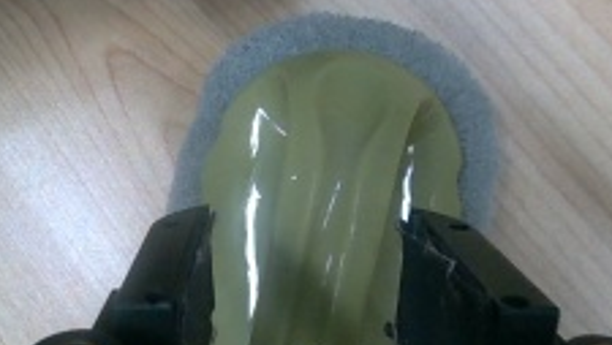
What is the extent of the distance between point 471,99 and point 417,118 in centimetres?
2.7

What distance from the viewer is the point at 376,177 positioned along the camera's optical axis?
0.383 ft

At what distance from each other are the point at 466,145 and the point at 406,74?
2.5cm

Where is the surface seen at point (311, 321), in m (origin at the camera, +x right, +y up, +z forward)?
(0.001, -0.031, 0.120)

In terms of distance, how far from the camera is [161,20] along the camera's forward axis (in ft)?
0.574

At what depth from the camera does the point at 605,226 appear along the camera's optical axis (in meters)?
0.168

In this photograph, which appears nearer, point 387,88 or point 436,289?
point 436,289

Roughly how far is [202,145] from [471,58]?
0.264 feet

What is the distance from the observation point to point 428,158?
136 millimetres

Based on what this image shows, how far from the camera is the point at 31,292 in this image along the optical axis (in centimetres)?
16.5

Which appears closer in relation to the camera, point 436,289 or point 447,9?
point 436,289

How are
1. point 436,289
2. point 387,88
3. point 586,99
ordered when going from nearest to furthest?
point 436,289
point 387,88
point 586,99

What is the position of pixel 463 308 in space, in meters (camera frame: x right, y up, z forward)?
(0.021, -0.019, 0.081)

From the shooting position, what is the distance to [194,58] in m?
0.174

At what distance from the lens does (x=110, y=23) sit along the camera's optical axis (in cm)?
17.5

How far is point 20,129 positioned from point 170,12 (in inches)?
2.22

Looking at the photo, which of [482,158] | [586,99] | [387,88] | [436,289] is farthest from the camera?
[586,99]

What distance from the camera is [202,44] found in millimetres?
174

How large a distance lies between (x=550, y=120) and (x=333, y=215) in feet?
0.276

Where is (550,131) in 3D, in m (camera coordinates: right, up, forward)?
(0.067, 0.011, 0.172)

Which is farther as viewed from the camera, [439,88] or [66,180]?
[66,180]

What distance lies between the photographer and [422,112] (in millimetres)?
134

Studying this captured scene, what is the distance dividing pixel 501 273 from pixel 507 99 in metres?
0.101
